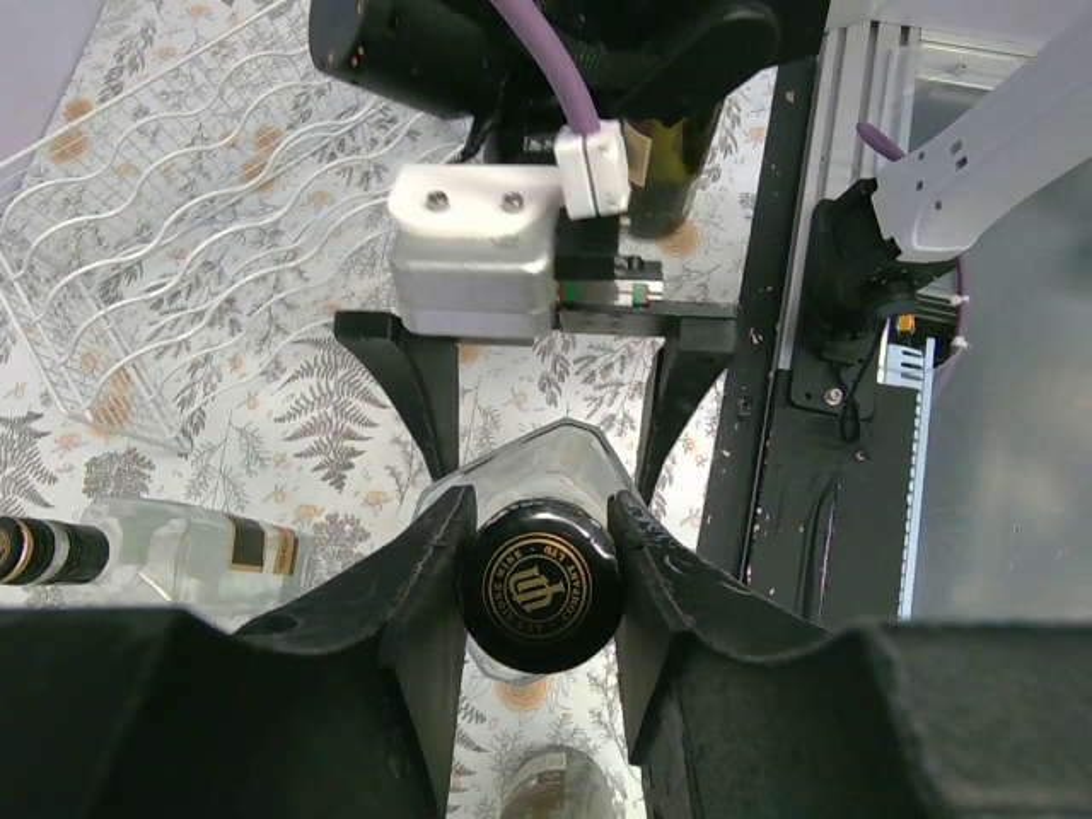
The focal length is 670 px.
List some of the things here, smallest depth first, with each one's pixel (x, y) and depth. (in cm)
1. clear glass: [161, 551], 34.6 cm
2. clear glass bottle: [224, 567], 40.2 cm
3. white wire dish rack: [162, 248], 62.5 cm

